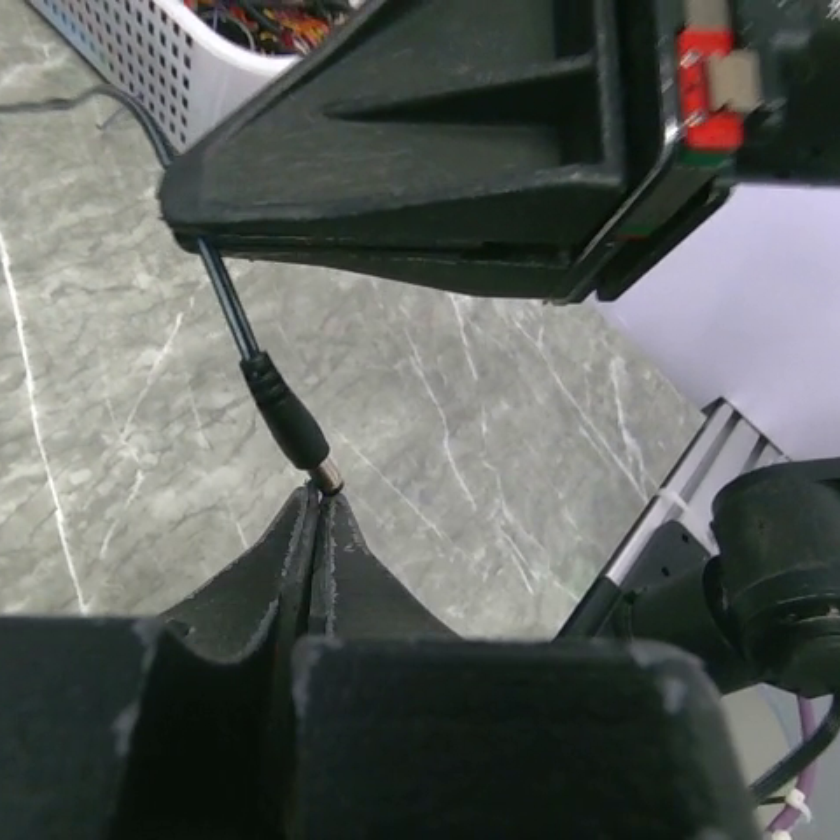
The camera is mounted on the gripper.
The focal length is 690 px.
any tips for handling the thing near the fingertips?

Grip it by the black molded sleeve rather than pulling on the thin wire.

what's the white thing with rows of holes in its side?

A plastic basket

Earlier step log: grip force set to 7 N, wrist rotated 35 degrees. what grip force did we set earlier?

The grip force was set to 7 N.

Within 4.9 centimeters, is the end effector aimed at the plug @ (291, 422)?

Yes.

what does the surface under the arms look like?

Grey marble pattern with white veins

